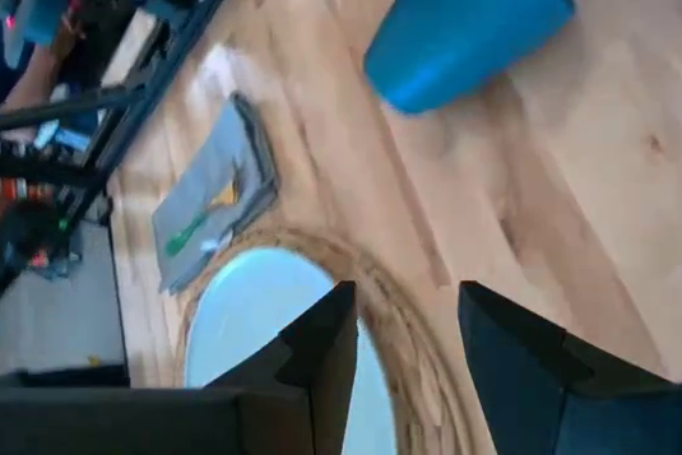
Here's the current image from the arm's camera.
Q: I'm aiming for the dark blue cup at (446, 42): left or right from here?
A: right
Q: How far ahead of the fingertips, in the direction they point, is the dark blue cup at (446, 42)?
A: about 13.8 cm
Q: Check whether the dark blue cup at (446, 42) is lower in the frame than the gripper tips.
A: no
